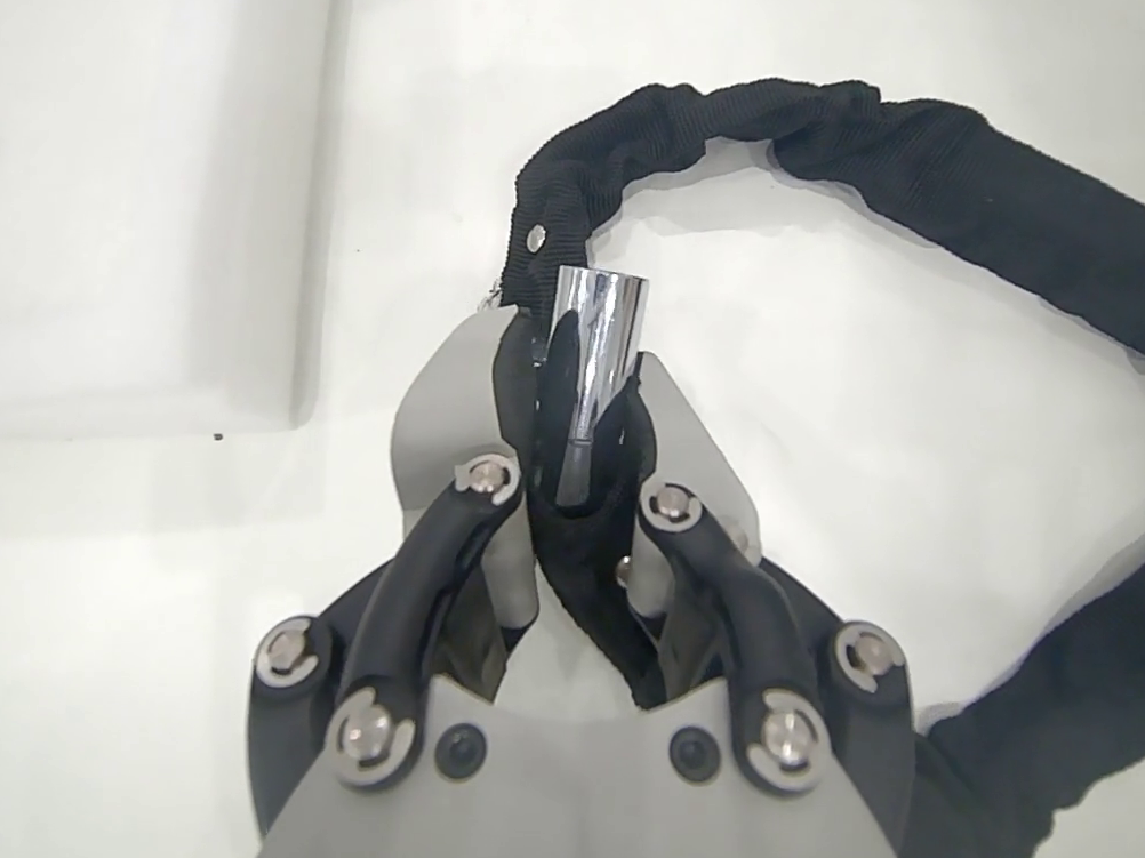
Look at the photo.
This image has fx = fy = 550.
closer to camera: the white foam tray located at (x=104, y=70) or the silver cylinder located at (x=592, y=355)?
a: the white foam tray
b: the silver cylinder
b: the silver cylinder
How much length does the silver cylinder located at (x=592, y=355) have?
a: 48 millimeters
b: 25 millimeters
a: 48 millimeters
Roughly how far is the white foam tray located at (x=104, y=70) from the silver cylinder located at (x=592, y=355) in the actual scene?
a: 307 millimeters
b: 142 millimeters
b: 142 millimeters
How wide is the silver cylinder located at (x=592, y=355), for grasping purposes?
16 millimeters
